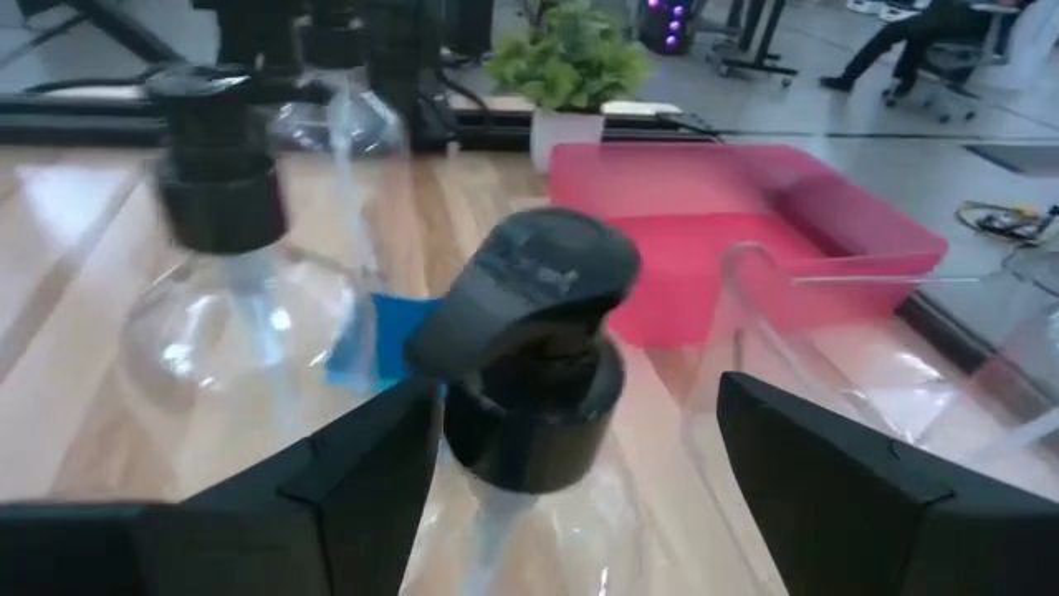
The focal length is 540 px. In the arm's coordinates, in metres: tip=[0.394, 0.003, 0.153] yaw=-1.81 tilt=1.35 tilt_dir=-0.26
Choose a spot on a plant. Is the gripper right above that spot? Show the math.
Plant: pixel (571, 65)
Spot straight below the gripper: (581, 390)
Gap right in the picture: about 0.028 m
Gap up in the picture: about 0.432 m
Picture right, in the arm's axes = (cos(yaw), sin(yaw)) = (cos(-1.81), sin(-1.81)) = (-0.237, -0.972)
Picture up, in the arm's axes = (-sin(yaw), cos(yaw)) = (0.972, -0.237)
Move = gap right * picture right + gap up * picture up = 0.028 * (-0.237, -0.972) + 0.432 * (0.972, -0.237) = (0.413, -0.130) m
New position = tip + move = (0.394, 0.003) + (0.413, -0.130) = (0.807, -0.127) m
Length of the move = sqrt(0.413^2 + (-0.130)^2) = 0.433 m
Lined up (within 0.02 m)? 0.433 >= 0.02, so no
